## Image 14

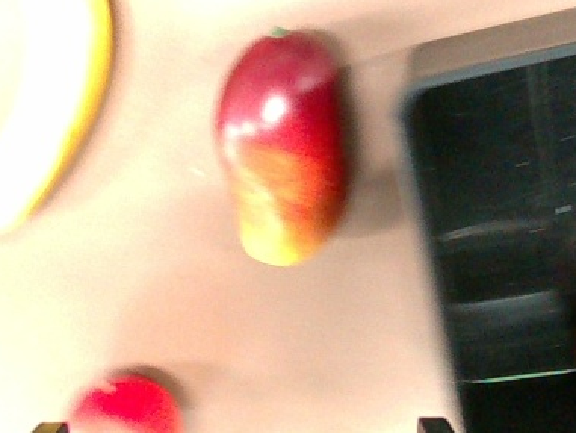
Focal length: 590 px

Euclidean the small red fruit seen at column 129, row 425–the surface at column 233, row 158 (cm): 19.9
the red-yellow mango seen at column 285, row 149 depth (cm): 25.9
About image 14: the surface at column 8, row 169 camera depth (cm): 31.1
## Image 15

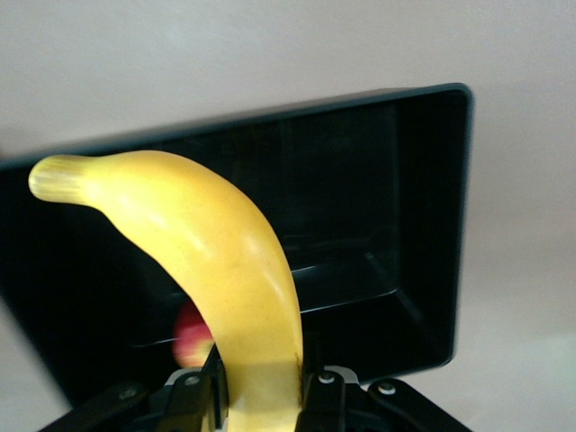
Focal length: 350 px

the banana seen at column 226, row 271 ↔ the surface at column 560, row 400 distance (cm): 66.4
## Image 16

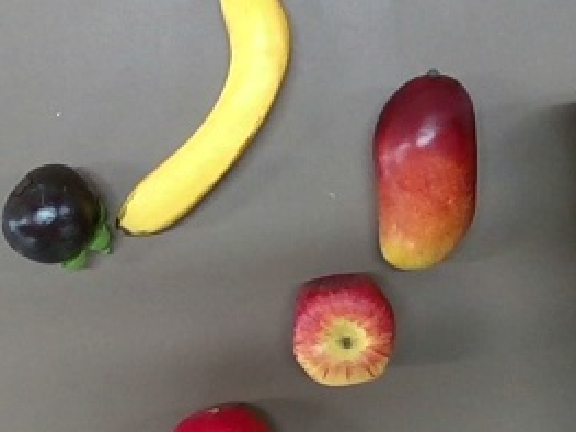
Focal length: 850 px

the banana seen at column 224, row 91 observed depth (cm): 55.0
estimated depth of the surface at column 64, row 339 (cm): 58.4
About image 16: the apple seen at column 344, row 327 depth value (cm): 51.8
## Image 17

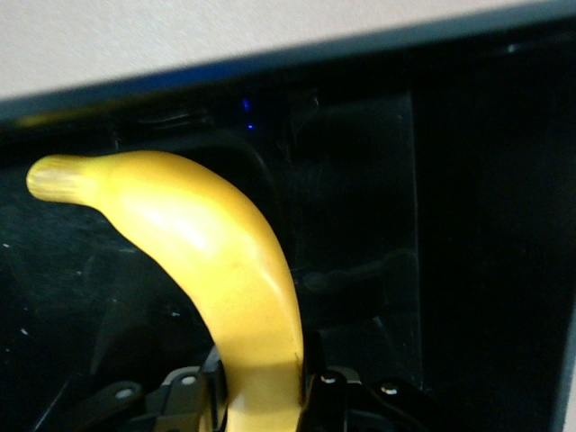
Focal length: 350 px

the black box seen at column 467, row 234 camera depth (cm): 15.2
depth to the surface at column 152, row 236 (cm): 10.1
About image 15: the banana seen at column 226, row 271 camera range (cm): 10.5
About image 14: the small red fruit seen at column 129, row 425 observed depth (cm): 36.6
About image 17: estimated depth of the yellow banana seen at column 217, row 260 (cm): 10.2
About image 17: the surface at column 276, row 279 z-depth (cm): 10.9
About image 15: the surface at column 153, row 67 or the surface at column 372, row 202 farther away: surface at column 372, row 202
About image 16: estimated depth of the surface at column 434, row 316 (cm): 57.5
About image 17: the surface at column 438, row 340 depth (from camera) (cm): 20.2
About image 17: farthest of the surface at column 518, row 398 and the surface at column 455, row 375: surface at column 455, row 375
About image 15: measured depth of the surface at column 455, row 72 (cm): 30.4
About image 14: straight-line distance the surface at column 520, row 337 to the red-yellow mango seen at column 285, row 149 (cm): 20.5
